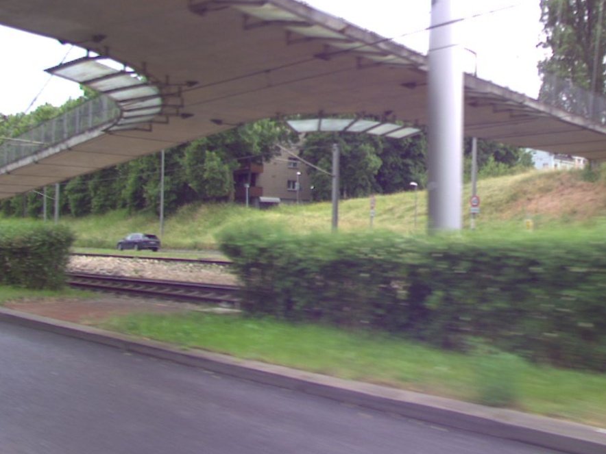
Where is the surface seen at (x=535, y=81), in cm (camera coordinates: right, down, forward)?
(791, -481, 2248)

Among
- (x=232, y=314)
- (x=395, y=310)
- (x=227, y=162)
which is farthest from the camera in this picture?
(x=227, y=162)

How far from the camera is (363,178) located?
70630mm

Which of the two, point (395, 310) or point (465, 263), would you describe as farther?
point (395, 310)

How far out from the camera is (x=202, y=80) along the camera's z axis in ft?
60.4

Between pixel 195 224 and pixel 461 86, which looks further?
pixel 195 224

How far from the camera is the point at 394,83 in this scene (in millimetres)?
18442

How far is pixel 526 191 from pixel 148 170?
128 ft

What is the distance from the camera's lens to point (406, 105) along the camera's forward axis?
21.6 meters

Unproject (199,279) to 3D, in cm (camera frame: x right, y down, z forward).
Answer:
(-296, 150, 2058)

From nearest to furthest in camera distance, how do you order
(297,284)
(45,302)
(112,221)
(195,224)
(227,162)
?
(297,284), (45,302), (195,224), (227,162), (112,221)

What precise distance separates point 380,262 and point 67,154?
24.1 metres

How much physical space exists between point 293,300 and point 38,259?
312 inches

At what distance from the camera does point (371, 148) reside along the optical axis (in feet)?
234

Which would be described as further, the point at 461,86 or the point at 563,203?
the point at 563,203

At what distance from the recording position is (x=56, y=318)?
10148 mm

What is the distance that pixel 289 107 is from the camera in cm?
2219

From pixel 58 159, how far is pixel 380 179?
48362 mm

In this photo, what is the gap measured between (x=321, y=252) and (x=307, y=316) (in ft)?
3.89

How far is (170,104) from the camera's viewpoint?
2091cm

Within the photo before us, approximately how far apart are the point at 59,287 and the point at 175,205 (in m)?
53.9

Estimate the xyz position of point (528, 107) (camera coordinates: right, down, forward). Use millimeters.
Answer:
(6684, -3465, 19622)

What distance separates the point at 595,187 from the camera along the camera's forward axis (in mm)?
43399
